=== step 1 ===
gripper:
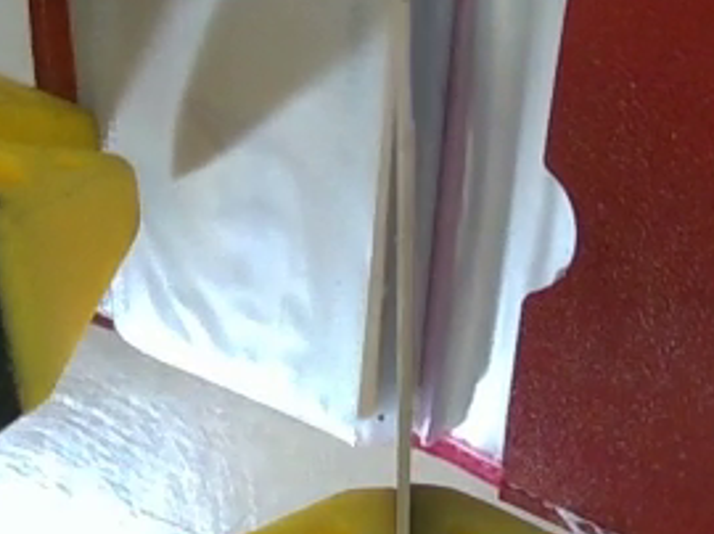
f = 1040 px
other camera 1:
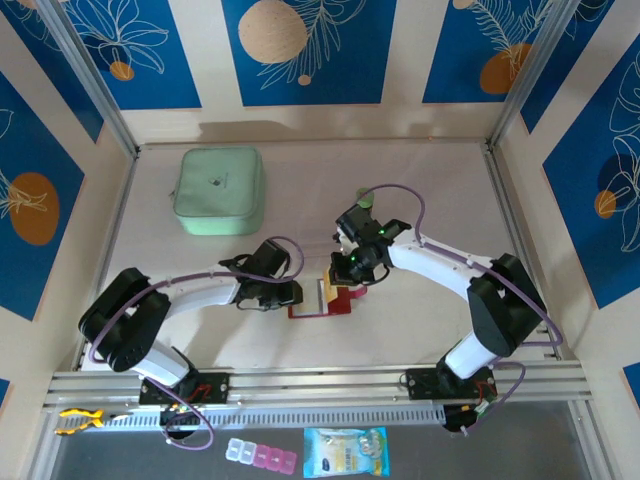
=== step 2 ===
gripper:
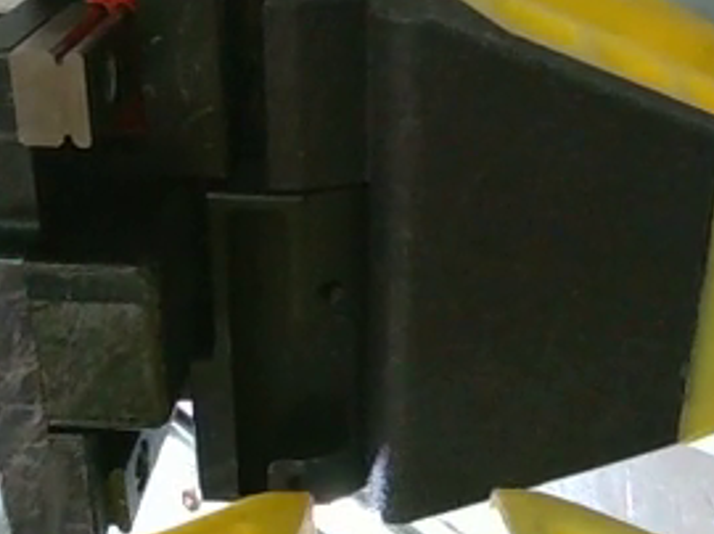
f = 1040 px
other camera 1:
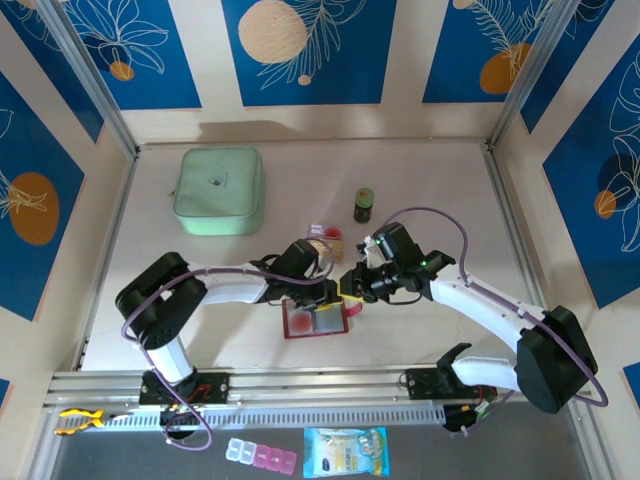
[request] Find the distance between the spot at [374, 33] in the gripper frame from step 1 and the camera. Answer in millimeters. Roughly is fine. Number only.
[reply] 145
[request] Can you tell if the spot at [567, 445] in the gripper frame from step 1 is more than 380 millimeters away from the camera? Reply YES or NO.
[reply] NO
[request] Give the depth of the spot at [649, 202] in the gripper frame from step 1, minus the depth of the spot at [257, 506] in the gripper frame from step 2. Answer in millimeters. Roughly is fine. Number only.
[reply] 54
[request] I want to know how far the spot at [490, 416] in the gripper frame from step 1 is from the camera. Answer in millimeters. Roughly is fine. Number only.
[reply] 174
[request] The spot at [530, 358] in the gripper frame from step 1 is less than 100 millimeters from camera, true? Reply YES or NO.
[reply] NO
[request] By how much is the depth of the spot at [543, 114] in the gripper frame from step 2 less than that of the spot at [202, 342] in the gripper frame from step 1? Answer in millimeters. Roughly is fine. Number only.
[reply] 93
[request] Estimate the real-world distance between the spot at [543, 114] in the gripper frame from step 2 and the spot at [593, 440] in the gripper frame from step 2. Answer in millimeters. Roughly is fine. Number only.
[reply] 39
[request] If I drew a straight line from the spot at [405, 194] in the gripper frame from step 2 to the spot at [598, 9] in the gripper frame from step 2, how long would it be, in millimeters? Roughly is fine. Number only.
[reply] 57
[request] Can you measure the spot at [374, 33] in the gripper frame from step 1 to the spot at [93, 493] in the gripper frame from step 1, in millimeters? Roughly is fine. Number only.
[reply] 153
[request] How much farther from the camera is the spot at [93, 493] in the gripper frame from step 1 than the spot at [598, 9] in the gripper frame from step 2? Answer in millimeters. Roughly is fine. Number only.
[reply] 112
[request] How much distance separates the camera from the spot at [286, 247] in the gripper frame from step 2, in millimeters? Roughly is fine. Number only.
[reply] 111
